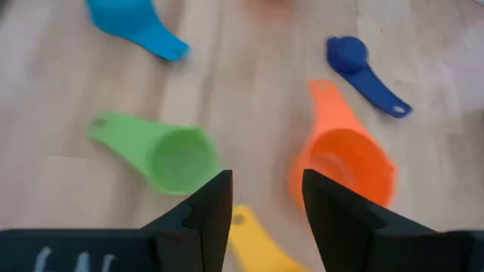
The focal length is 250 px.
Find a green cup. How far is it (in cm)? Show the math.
Location: (170, 152)
Opposite edges: (110, 147), (219, 167)
Span in the image = sqrt((219 - 110)**2 + (167 - 147)**2) = 111 px
Physical span ~ 9.7 cm
Distance = focal length * physical span / span in the image = 250 * 9.7 / 111 = 21.8 cm
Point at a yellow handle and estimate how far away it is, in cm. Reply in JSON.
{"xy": [261, 257], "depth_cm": 21.7}
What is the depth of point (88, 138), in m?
0.231
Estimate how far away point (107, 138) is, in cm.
21.7
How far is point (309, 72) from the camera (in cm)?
29.9
